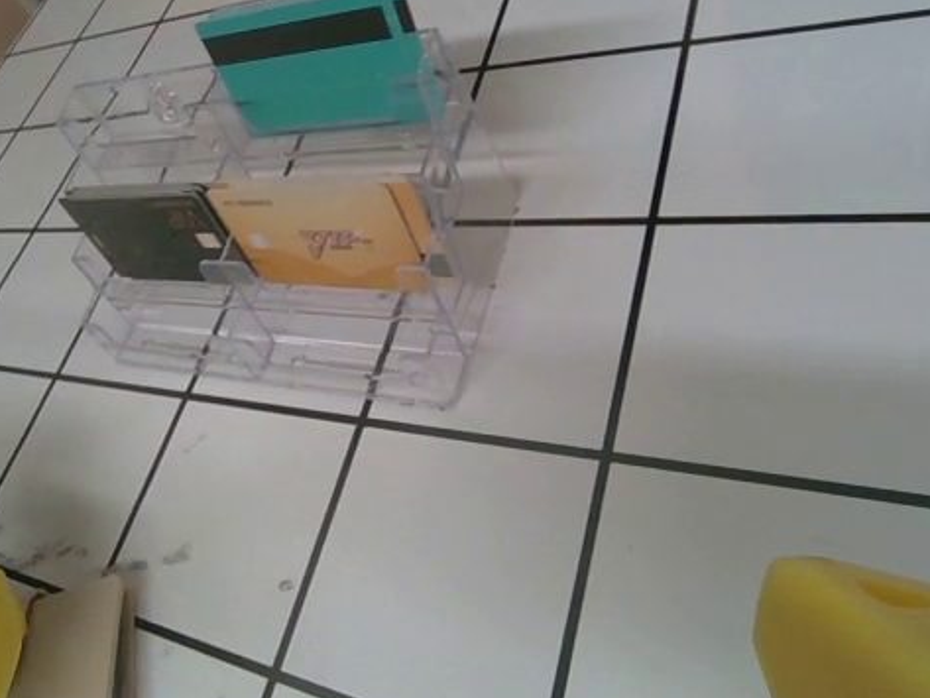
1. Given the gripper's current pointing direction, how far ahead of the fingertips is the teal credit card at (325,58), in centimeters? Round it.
23
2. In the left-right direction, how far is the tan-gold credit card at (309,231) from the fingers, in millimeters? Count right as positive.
-26
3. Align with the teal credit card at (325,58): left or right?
left
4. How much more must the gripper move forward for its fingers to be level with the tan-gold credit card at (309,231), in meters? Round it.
0.22
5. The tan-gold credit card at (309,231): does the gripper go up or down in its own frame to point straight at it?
down
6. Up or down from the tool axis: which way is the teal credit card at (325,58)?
up
